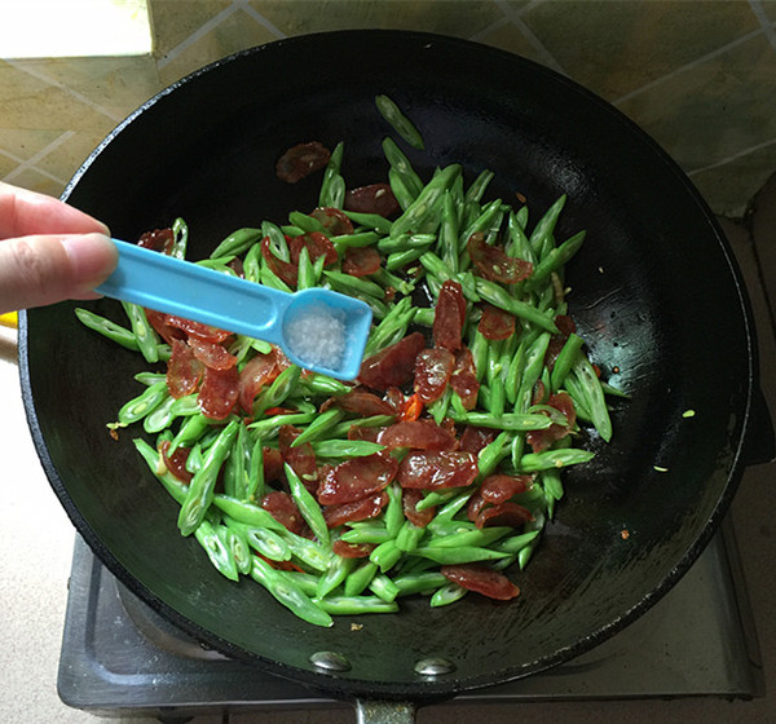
1. From this photo, how wide is the black wok @ 616,305?
0.329 metres
2. Wider than 0.5 metres? I mean the wok rim @ 494,676.
no
3. Give me the direct distance from the black stove top @ 214,681 to the wok rim @ 494,676.
0.134 metres
4. Give me the depth of the black stove top @ 214,681.
0.525 metres
